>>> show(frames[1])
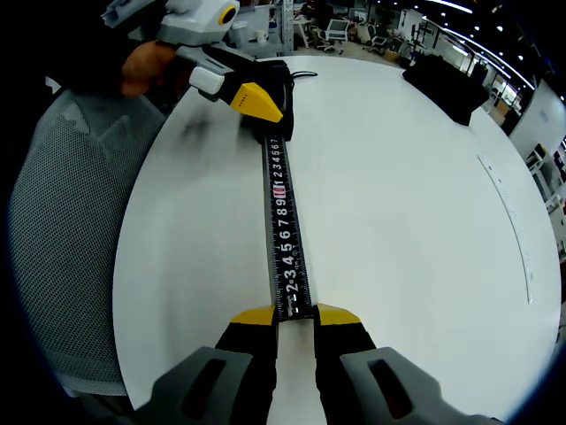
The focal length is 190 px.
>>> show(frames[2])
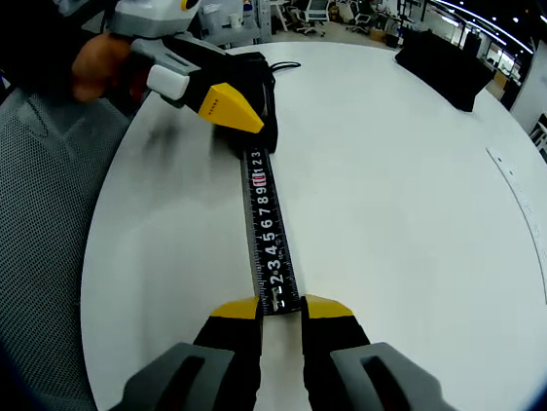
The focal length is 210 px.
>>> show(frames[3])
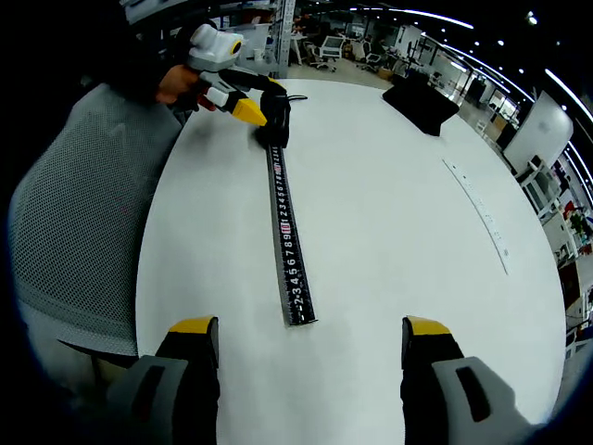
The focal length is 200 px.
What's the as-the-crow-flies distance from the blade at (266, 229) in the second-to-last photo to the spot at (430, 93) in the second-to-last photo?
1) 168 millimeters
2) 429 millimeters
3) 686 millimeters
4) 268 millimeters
2
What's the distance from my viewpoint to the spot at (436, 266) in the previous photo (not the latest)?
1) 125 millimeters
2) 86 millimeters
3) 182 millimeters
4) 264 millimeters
1
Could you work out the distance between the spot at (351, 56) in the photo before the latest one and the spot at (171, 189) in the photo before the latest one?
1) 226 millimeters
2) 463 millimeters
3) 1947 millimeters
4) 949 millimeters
2
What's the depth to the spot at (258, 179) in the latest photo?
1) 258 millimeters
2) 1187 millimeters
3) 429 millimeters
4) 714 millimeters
1
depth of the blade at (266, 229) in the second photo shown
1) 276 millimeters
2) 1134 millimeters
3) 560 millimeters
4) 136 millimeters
4
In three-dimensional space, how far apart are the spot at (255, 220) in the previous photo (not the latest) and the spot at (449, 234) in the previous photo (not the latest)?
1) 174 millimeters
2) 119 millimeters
1
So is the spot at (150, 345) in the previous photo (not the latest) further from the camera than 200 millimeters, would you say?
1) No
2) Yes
1
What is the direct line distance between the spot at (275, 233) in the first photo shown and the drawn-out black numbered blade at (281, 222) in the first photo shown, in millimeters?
10 millimeters
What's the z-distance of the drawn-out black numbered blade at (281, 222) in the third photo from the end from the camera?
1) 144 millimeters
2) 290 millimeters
1
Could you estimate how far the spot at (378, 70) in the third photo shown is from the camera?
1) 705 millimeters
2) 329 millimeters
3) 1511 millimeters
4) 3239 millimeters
4
